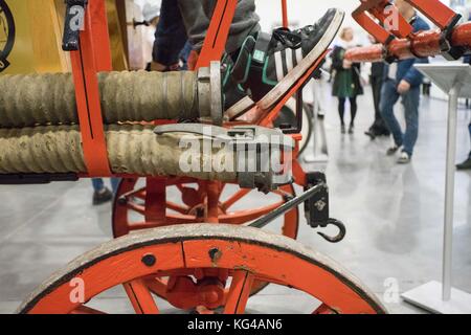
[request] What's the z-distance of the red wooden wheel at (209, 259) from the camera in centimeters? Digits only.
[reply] 111.7
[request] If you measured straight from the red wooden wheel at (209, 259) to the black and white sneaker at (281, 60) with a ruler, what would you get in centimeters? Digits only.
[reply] 48.5
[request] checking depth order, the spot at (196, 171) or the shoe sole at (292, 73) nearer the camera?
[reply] spot at (196, 171)
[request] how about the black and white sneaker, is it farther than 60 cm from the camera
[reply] Yes.
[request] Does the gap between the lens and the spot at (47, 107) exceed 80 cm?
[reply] Yes.
